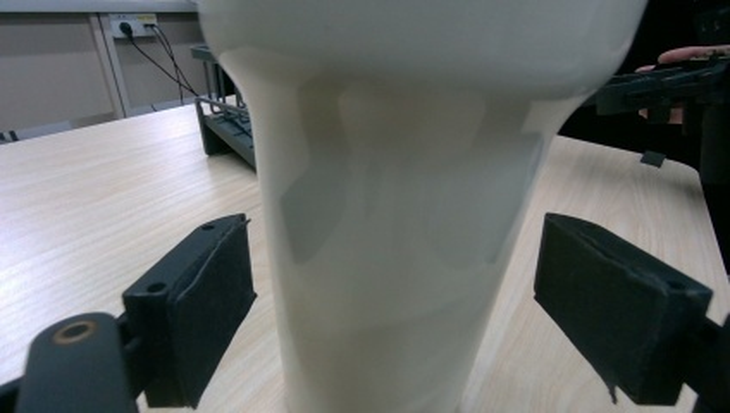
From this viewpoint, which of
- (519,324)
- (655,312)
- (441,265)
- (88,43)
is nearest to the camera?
(655,312)

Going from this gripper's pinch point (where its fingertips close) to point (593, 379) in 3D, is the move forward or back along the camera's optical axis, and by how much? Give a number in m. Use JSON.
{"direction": "forward", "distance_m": 0.064}

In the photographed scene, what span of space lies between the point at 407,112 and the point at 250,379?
0.494 feet

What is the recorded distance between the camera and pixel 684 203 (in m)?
0.349

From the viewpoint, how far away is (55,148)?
0.376m

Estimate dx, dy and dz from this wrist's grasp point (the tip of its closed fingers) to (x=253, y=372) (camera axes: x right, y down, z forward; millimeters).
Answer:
(-60, 68, 57)

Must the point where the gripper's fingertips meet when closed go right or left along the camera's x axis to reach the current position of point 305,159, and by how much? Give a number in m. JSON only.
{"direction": "left", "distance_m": 0.022}

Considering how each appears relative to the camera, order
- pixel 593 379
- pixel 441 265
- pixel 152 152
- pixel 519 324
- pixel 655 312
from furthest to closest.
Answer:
pixel 152 152 → pixel 519 324 → pixel 593 379 → pixel 441 265 → pixel 655 312

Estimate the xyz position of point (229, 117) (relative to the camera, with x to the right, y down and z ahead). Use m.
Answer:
(-0.132, -0.087, 0.364)

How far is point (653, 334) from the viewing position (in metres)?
0.064

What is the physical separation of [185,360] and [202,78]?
1938 millimetres

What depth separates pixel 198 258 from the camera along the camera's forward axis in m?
0.076

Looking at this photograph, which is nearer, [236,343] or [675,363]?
[675,363]

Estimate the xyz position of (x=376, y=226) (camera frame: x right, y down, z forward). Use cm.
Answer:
(0.2, 0.4, 8.2)

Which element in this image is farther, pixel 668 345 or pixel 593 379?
pixel 593 379

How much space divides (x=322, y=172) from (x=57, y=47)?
171.4 centimetres

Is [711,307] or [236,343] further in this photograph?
[711,307]

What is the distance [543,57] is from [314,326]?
0.085 m

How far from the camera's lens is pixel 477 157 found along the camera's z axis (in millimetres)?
74

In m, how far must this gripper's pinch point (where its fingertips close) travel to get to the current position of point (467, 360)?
0.050

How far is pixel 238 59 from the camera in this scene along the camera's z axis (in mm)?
71

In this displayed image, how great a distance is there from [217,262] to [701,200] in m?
0.450

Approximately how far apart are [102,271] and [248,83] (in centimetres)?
20.8

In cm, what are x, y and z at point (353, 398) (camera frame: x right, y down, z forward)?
(-0.4, 5.9, 11.5)

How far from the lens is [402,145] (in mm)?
71

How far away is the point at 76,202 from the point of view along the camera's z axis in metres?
0.288

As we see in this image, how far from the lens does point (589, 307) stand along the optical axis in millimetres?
79
